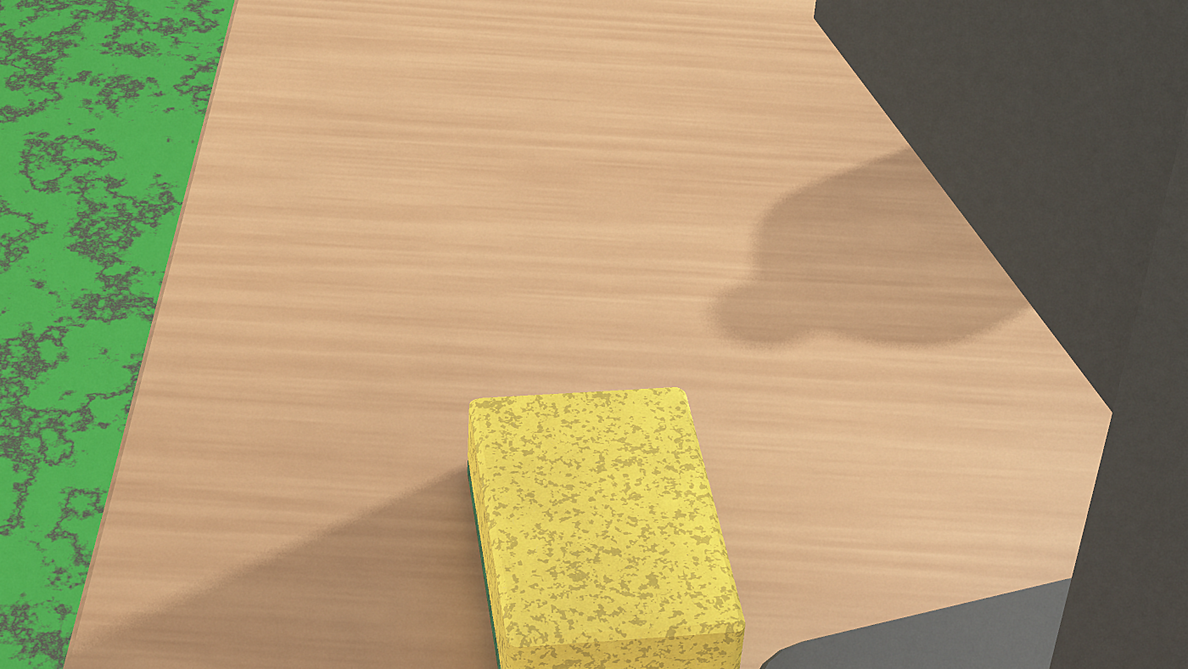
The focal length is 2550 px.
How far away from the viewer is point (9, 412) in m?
2.109

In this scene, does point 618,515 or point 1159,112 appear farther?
point 618,515

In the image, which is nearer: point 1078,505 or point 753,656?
point 753,656

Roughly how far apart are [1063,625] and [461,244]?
1.077 feet

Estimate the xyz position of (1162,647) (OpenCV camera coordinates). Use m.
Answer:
(0.139, 0.076, 0.621)

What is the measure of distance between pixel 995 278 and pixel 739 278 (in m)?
0.094

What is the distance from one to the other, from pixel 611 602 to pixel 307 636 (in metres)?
0.097

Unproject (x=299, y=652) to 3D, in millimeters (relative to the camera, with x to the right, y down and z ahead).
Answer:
(-89, 96, 771)

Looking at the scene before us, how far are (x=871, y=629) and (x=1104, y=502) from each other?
155 millimetres

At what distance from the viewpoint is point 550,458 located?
0.796 metres

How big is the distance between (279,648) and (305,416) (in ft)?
0.344

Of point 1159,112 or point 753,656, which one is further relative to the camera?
point 753,656

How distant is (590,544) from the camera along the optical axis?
76.8cm

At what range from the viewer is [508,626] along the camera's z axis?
742 mm

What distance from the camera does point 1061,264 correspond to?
27.20 inches

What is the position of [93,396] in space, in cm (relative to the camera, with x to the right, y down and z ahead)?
(-41.7, 5.1, 213.0)

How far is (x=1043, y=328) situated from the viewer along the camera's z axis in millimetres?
908

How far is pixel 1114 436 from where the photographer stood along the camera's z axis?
625 mm

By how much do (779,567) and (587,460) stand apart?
0.234 feet

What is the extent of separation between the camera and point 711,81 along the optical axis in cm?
101.7

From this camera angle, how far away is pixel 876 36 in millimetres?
777

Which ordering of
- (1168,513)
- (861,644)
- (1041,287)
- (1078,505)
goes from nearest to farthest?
1. (1168,513)
2. (1041,287)
3. (861,644)
4. (1078,505)

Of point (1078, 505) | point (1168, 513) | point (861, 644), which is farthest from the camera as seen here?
point (1078, 505)
